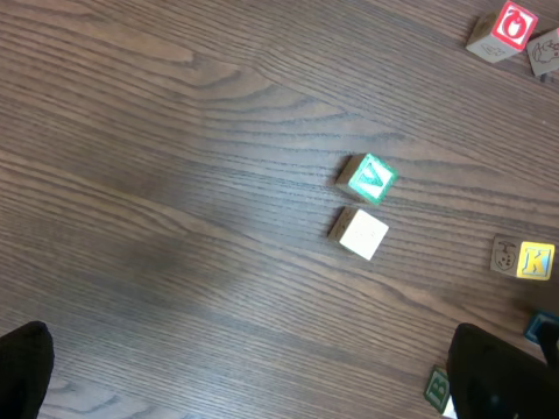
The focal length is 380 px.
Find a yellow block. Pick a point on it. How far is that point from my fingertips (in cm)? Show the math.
Where the fingertips would meet: at (240, 344), depth ~ 9.5 cm
Yellow block: at (537, 251), depth ~ 30.3 cm
Forward = object depth - fingertip depth = 30.3 - 9.5 = 20.8 cm
Right of the fingertips ~ 23.8 cm
Down from the fingertips ~ 0.0 cm
Distance = sqrt(forward**2 + right**2 + down**2) = sqrt(20.8**2 + 23.8**2 + 0.0**2) = 31.6 cm
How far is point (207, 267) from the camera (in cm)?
30.9
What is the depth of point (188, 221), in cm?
30.5
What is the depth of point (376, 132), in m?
0.32
